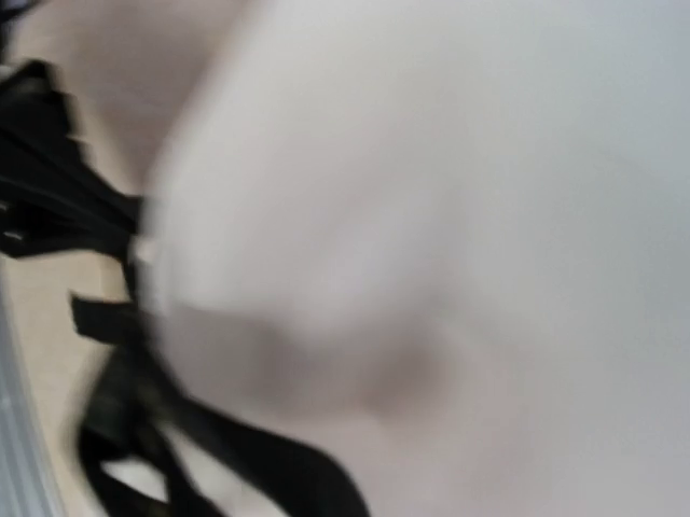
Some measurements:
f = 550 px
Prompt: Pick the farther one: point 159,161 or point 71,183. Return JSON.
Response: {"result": "point 159,161"}

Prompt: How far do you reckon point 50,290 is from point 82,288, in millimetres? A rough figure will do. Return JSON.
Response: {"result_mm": 47}

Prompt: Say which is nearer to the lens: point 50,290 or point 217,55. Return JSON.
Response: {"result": "point 217,55"}

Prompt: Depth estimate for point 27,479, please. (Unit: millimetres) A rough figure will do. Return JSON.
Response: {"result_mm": 329}

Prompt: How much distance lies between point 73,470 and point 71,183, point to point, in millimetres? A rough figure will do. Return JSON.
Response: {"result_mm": 187}

